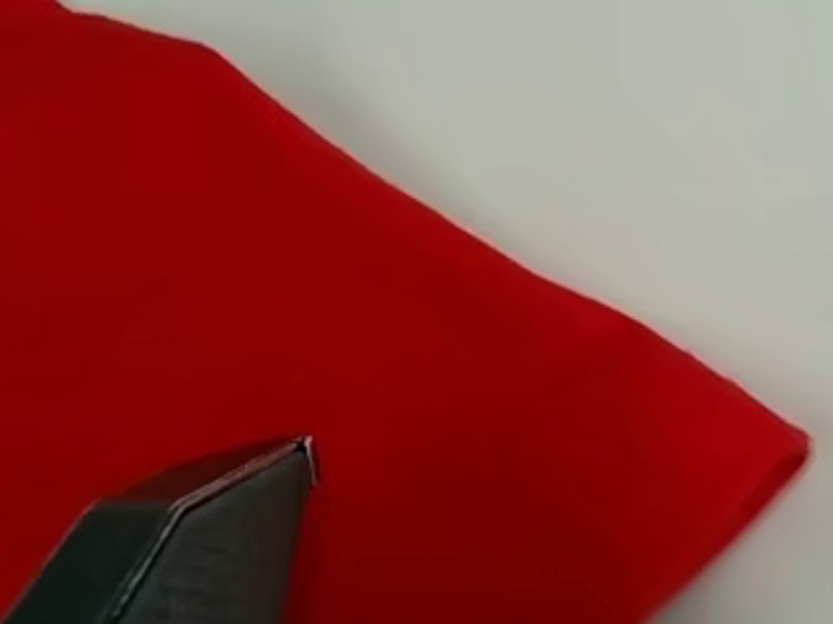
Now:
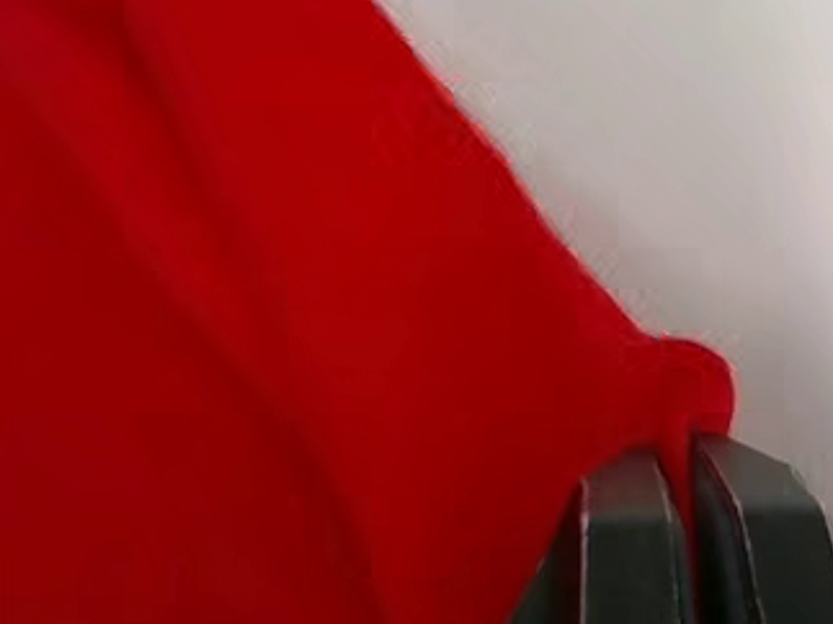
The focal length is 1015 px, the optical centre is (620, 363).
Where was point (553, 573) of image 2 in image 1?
on the gripper
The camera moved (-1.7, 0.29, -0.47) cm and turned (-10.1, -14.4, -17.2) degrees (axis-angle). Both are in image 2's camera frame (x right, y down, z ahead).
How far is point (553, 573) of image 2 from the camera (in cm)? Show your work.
In image 1: it moves with the camera, so can't triangulate
Estimated depth ≈ 7.2 cm
